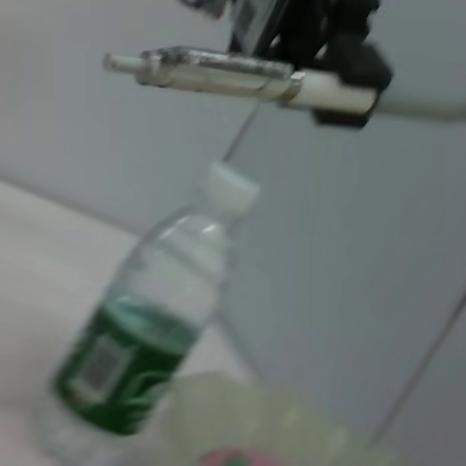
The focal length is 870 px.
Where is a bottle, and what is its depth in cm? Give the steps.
Pixel: (150, 318)
Edge pixels: (106, 292), (194, 344)
Size in pixels = sqrt((194 - 106)^2 + (344 - 292)^2) = 102 px
Actual size: about 5.6 cm
Depth = focal length * actual size / size in pixels = 870 * 5.6 / 102 = 47.8 cm
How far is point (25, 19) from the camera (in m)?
0.830
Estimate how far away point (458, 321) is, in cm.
61.2
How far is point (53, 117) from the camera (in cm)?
87.5
